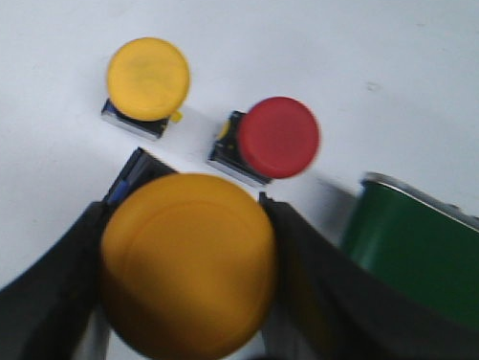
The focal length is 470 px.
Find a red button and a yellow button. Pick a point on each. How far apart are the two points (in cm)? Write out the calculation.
Red button: pixel (278, 136), depth ≈ 21.3 cm
Yellow button: pixel (147, 75), depth ≈ 20.8 cm
Difference across the image ≈ 6.5 cm
Depth difference = 21.3 − 20.8 = 0.5 cm
Total distance = √(difference across the image² + depth difference²) = √(6.5² + 0.5²) = 6.5 cm
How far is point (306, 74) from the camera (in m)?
0.299
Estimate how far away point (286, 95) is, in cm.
29.6
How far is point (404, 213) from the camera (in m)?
0.217
